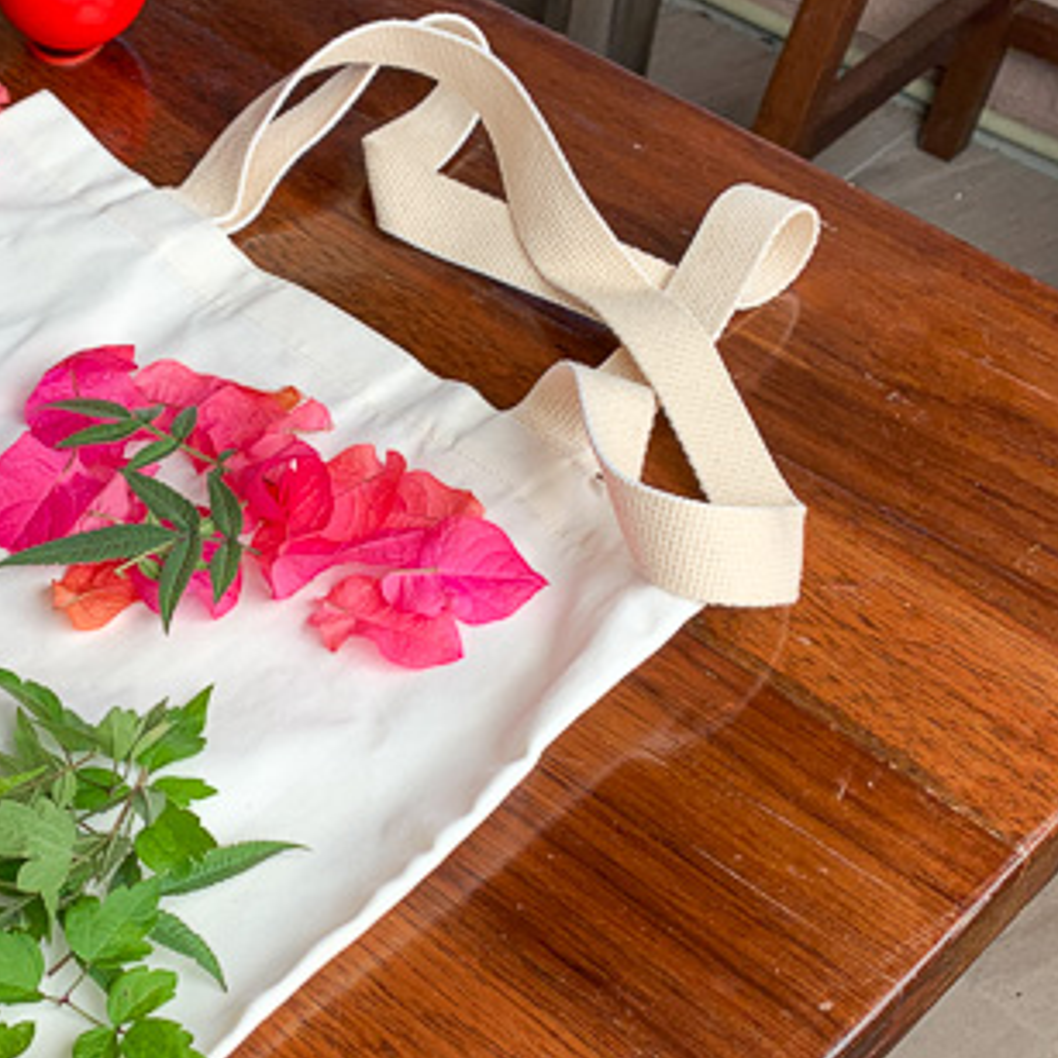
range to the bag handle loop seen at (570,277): 36 inches
